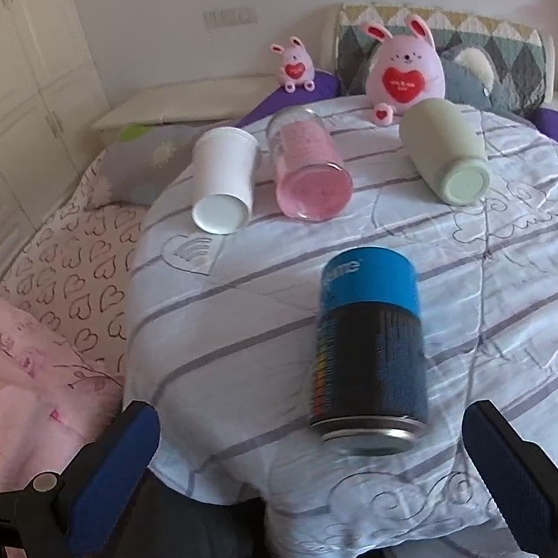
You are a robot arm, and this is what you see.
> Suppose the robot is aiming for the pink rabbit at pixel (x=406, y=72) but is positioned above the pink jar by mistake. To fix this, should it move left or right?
right
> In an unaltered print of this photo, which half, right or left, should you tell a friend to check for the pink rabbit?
right
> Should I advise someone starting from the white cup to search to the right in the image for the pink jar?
yes
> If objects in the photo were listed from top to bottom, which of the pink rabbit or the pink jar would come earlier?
the pink rabbit
